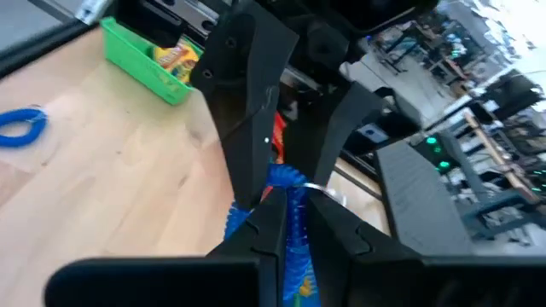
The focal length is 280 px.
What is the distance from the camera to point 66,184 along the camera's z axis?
0.293 meters

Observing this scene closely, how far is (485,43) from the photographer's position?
4.207m

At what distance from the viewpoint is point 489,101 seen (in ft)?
11.576

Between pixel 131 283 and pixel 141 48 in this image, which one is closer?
pixel 131 283

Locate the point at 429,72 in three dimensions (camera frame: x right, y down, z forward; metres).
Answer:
(2.723, -1.359, 4.745)

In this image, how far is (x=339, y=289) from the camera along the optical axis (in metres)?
0.069

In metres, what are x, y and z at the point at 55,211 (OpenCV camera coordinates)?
(-0.216, 0.059, 0.274)

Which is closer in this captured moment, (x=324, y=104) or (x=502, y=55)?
(x=324, y=104)

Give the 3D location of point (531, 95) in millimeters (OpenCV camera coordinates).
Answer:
(3063, -667, 3244)

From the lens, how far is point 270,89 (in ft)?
0.394

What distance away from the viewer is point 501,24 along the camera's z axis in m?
4.091

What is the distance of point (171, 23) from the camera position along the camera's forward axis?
5.81 inches

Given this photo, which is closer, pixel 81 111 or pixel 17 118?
pixel 17 118

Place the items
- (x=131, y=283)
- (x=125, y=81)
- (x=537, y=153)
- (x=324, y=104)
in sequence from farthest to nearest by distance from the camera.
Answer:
(x=537, y=153) → (x=125, y=81) → (x=324, y=104) → (x=131, y=283)

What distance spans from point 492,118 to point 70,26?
4209 millimetres

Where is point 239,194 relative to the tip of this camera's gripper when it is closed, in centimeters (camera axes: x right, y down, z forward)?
(-2.4, -0.1, 0.4)

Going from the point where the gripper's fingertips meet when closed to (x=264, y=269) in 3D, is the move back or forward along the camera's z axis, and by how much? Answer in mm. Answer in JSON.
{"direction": "back", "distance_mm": 69}

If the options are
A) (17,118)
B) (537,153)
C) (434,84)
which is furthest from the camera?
(434,84)

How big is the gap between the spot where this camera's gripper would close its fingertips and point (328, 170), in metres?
0.029

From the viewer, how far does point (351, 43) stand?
0.505 feet

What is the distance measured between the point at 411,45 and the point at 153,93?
5443 millimetres

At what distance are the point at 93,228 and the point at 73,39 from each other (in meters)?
0.302

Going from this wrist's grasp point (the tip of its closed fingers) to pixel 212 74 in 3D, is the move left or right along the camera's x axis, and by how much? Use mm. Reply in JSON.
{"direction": "left", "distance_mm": 40}

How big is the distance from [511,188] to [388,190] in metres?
3.208

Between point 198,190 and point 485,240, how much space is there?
4.006 metres

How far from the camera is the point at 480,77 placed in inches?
168.13

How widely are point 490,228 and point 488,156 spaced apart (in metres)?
0.831
